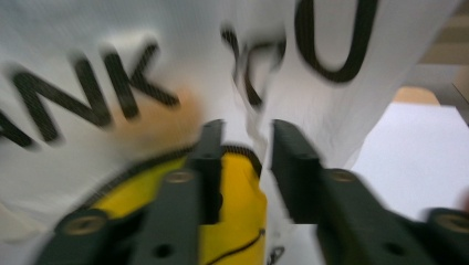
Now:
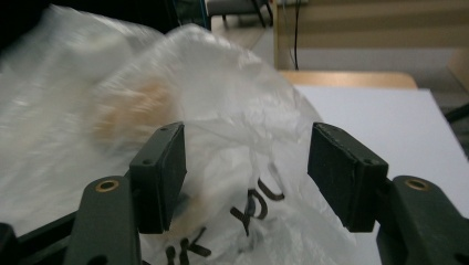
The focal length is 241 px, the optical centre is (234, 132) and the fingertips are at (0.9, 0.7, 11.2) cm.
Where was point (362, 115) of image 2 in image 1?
[385, 130]
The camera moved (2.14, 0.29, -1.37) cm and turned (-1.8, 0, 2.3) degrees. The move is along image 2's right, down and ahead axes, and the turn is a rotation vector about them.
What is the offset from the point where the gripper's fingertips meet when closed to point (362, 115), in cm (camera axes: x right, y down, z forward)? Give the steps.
Same point in image 1: (385, 130)
Lens distortion: small
With the camera's turn undone = (385, 130) rotated by (1.8, 0, -2.3) degrees = (385, 116)
Shift in x = 385 − 362 = 23 px
Pixels from centre = 385 − 234 = 151 px
Depth = (focal length × move right − pixels from centre × move ahead) ÷ shift = (241 × 2.14 − 151 × (-1.37)) ÷ 23 = (515.74 − (-206.87)) ÷ 23 = 722.61 ÷ 23 = 31.4 cm
Right of the camera = (x − centre x) × depth ÷ focal length = (362 − 234) × 31.4 ÷ 241 = 16.7 cm
Down from the camera = (y − centre y) × depth ÷ focal length = (115 − 132) × 31.4 ÷ 241 = -2.2 cm
Offset = (right, down, depth) − fingertips = (16.7, -2.2, 31.4) − (0.9, 0.7, 11.2) = (15.8, -2.9, 20.2) cm
Between the fingers? no
